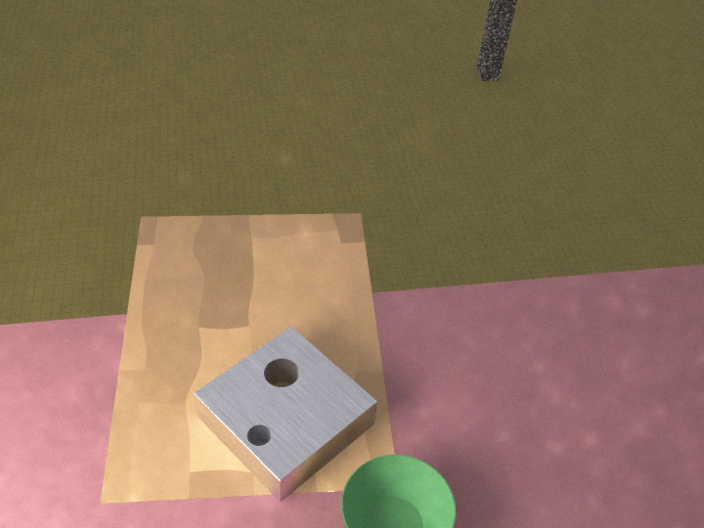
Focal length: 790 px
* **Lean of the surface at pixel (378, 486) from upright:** 36 degrees
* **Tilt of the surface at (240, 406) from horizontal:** 0 degrees
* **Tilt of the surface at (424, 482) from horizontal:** 56 degrees
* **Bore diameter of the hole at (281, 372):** 3.7 cm
